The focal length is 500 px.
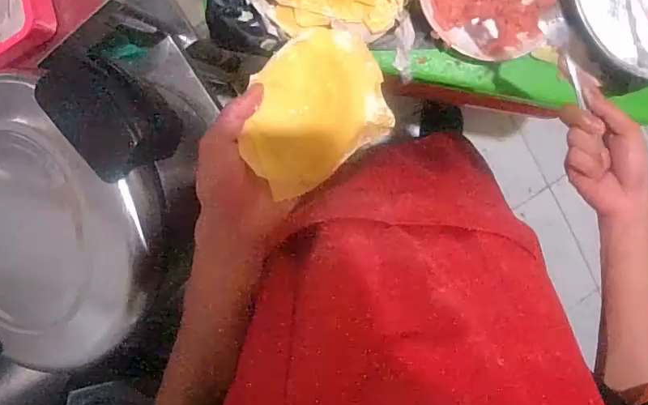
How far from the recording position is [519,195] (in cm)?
149.9

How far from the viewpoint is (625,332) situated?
39.4cm

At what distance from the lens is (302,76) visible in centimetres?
38.4

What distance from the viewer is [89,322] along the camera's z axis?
51.6 centimetres

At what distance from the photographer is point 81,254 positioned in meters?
0.49

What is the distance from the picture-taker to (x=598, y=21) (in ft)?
1.89

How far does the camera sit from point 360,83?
0.37 meters

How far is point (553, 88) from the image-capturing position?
1.897 ft
